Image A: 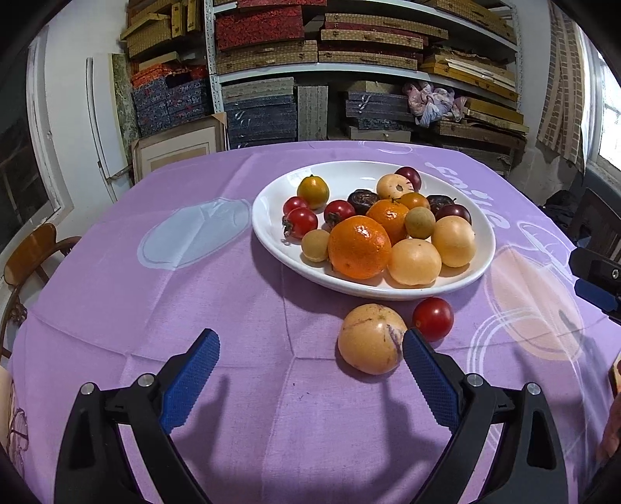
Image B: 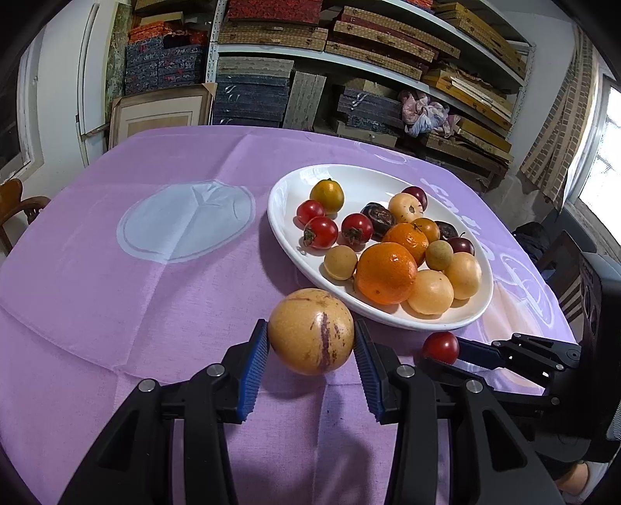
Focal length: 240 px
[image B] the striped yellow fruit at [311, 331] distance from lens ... 4.1 inches.
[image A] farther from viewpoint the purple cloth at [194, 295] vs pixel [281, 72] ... Pixel [281, 72].
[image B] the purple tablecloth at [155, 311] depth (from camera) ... 6.0 inches.
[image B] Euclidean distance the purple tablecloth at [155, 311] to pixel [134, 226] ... 4.9 inches.
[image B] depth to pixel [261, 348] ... 3.9 inches.
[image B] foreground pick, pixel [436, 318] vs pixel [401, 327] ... Pixel [401, 327].
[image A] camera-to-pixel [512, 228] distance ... 10.3 inches.
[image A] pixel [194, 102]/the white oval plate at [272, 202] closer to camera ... The white oval plate at [272, 202].
